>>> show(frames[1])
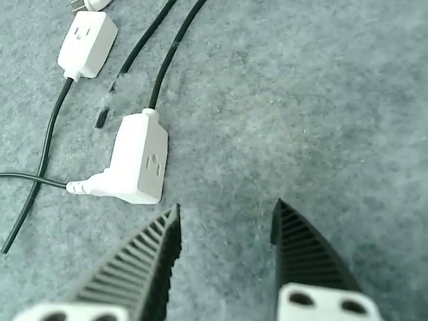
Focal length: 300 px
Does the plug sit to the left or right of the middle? left
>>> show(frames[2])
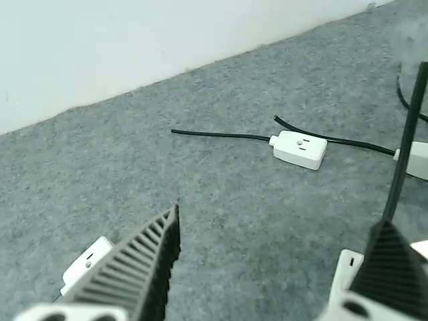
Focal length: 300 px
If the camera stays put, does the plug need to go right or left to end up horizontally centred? left
